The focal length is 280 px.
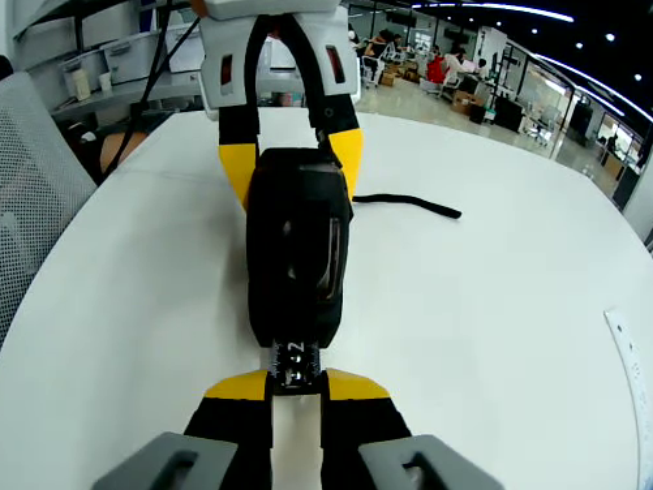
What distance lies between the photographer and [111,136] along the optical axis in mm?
738

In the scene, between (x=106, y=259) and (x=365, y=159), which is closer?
(x=106, y=259)

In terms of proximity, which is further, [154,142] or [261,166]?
[154,142]

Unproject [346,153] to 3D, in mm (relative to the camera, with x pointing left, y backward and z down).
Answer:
(-12, -151, -52)

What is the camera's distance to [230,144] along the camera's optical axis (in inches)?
5.31

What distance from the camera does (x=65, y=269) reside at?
149 millimetres

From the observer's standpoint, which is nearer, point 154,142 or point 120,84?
point 154,142

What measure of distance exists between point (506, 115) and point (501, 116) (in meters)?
0.116

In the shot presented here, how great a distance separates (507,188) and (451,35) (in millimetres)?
5728

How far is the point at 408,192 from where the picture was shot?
276mm

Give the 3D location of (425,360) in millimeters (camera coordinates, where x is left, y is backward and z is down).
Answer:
(-60, -147, 68)

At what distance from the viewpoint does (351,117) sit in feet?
0.478

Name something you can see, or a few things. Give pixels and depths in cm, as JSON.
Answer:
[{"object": "blade", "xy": [292, 364], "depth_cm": 11.7}]

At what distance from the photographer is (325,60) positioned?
13.3 cm

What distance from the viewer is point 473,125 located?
3.199 m

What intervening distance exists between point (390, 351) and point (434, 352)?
29 mm

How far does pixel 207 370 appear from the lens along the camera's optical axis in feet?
0.415

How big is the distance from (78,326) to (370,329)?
193 mm
